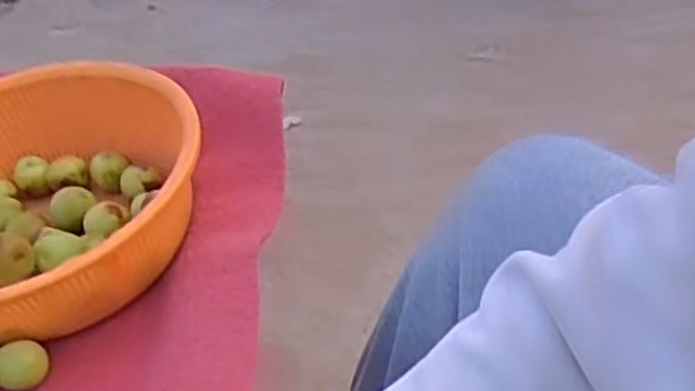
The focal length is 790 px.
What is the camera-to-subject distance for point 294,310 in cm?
105.8

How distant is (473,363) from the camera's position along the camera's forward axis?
336mm

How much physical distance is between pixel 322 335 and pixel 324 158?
36.2 centimetres

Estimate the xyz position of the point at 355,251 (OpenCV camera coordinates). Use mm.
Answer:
(14, 84, 1181)

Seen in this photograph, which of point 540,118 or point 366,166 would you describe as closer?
point 366,166

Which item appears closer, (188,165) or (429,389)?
(429,389)

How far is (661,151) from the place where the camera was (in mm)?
1358

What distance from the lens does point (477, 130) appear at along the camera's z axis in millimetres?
1353

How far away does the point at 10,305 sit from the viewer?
0.522 m

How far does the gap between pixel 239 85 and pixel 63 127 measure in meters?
0.152

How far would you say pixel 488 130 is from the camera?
1.386 metres

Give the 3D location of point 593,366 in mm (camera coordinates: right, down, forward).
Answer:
(98, 68, 303)

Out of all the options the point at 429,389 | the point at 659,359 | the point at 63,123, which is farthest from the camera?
the point at 63,123

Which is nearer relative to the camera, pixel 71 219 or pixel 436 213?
pixel 71 219

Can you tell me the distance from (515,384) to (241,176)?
14.99 inches

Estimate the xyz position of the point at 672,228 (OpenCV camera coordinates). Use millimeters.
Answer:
(126, 13, 294)

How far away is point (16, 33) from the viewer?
5.595 ft

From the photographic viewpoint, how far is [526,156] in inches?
20.05

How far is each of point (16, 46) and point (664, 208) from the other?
5.270ft

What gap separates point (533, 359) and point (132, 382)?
1.022 ft

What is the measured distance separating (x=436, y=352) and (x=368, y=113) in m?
1.132

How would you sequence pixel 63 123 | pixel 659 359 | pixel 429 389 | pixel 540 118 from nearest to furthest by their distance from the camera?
pixel 659 359 → pixel 429 389 → pixel 63 123 → pixel 540 118

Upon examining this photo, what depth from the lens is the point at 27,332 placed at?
0.550m
